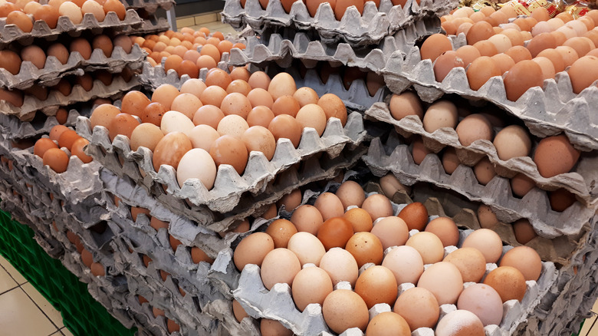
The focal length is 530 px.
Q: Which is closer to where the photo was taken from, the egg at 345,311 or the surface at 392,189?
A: The egg at 345,311
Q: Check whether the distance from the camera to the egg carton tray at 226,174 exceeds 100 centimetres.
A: No
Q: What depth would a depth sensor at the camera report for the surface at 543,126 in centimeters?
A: 62.7 centimetres
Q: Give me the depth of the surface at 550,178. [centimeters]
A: 62.8 centimetres
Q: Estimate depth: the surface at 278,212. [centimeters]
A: 73.6 centimetres
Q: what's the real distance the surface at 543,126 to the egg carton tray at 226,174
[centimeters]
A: 37.6 centimetres
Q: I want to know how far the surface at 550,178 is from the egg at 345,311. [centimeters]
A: 28.8 centimetres
